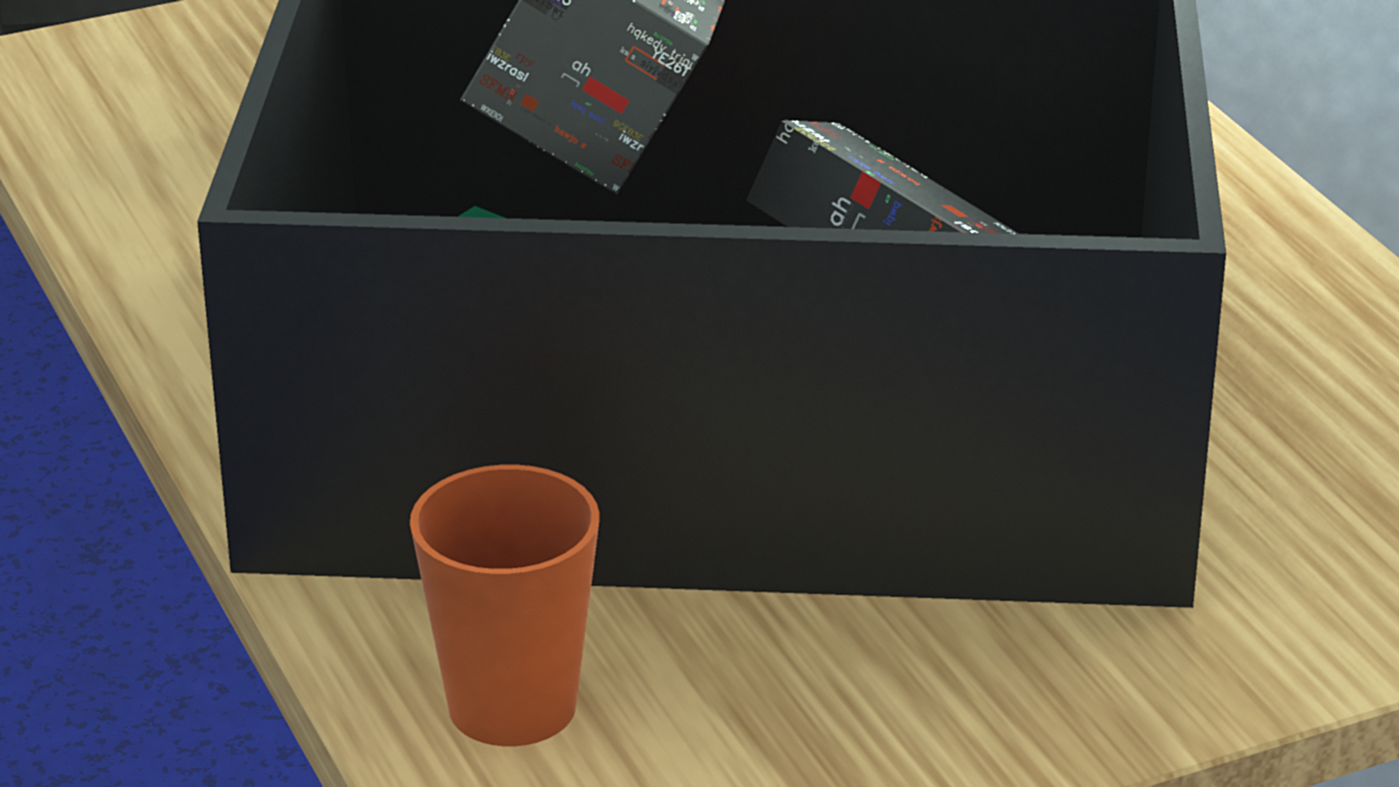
Between point (798, 311) and the cup at (508, 614), the distance is 0.17m.
Looking through the camera, point (798, 311) is about 1.36m away.
Point (569, 214) sits 1.68m from the camera.
The distance from the camera to point (637, 309) is 1.37m.
Comparing how far point (214, 23) and the cup at (508, 614) are from the camera, the farther is point (214, 23).
The distance from point (569, 214) to point (344, 672) is 0.36m.
The camera's distance to point (344, 672) comes out to 1.39m.
From where the picture was taken, point (779, 406) is about 1.39m away.
